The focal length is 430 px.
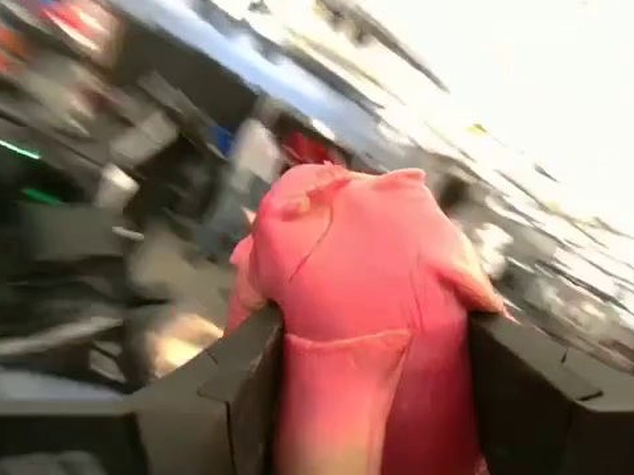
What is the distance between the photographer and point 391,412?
83 mm

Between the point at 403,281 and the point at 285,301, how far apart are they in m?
0.03

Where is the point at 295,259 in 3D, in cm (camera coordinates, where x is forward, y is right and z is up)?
(8.9, -0.5, -0.5)

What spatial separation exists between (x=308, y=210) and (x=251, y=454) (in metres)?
0.05

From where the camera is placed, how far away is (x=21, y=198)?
25.9cm

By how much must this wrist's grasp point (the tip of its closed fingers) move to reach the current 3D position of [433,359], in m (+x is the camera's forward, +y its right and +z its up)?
(-0.025, 0.010, -0.005)

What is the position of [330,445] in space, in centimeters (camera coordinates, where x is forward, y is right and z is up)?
(7.8, 0.3, -3.8)

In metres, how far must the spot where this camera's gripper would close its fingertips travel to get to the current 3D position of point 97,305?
0.22

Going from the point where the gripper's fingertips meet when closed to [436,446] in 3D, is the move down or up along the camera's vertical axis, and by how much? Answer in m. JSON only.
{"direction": "down", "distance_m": 0.022}

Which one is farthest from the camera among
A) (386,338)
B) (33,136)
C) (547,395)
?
(33,136)

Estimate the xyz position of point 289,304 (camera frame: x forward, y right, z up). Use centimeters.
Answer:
(8.8, -0.5, -1.4)

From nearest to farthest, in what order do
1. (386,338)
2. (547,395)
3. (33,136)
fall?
(547,395), (386,338), (33,136)

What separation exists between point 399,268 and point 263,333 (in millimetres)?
30

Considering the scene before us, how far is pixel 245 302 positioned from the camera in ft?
0.33

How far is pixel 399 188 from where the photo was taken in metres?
0.10

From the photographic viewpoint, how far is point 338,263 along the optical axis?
0.09 metres

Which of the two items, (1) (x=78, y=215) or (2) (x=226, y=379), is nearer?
(2) (x=226, y=379)

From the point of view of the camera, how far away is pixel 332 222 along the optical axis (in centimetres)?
9.3

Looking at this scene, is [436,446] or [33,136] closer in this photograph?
[436,446]

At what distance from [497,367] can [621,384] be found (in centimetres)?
2.0

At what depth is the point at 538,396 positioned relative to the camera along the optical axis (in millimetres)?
65

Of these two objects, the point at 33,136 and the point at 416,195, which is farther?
the point at 33,136

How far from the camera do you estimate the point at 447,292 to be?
0.09 m

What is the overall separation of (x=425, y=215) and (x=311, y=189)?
0.086ft

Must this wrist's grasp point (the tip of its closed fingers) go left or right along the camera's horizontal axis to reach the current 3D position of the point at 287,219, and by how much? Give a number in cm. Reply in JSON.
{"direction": "left", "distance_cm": 1.9}

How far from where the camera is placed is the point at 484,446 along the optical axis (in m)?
0.08
